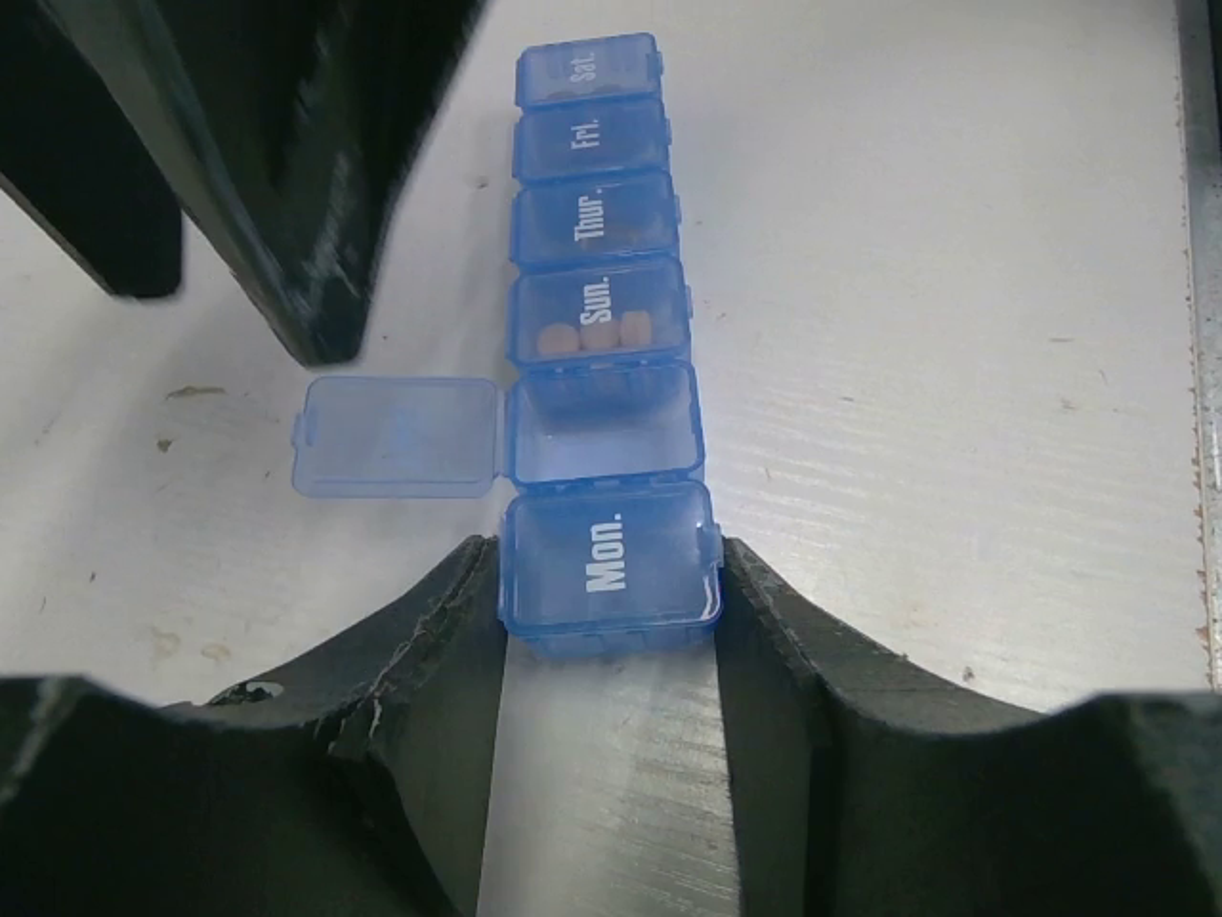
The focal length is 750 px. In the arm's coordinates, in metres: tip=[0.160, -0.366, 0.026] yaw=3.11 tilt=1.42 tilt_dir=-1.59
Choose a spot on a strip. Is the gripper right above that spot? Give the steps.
Strip: at (596, 211)
Where the gripper would land: (612, 556)
Gap right in the picture ≈ -0.002 m
Gap up in the picture ≈ 0.080 m
Picture right, in the arm's axes = (cos(yaw), sin(yaw)) = (cos(3.11), sin(3.11)) = (-1.000, 0.032)
Picture up, in the arm's axes = (-sin(yaw), cos(yaw)) = (-0.032, -1.000)
Move = gap right × picture right + gap up × picture up = -0.002 × (-1.000, 0.032) + 0.080 × (-0.032, -1.000) = (-0.001, -0.080) m
Target = tip + move = (0.160, -0.366) + (-0.001, -0.080) = (0.159, -0.446) m
Length of the move = √((-0.001)² + (-0.080)²) = 0.080 m
Lined up (within 0.02 m)? 0.080 ≥ 0.02, so no
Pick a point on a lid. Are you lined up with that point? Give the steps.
Lid: at (396, 434)
Where the gripper would land: (612, 556)
Gap right in the picture ≈ -0.050 m
Gap up in the picture ≈ 0.031 m
Picture right, in the arm's axes = (cos(yaw), sin(yaw)) = (cos(3.11), sin(3.11)) = (-1.000, 0.032)
Picture up, in the arm's axes = (-sin(yaw), cos(yaw)) = (-0.032, -1.000)
Move = gap right × picture right + gap up × picture up = -0.050 × (-1.000, 0.032) + 0.031 × (-0.032, -1.000) = (0.049, -0.033) m
Target = tip + move = (0.160, -0.366) + (0.049, -0.033) = (0.209, -0.399) m
Length of the move = √(0.049² + (-0.033)²) = 0.059 m
Lined up (within 0.02 m)? 0.059 ≥ 0.02, so no
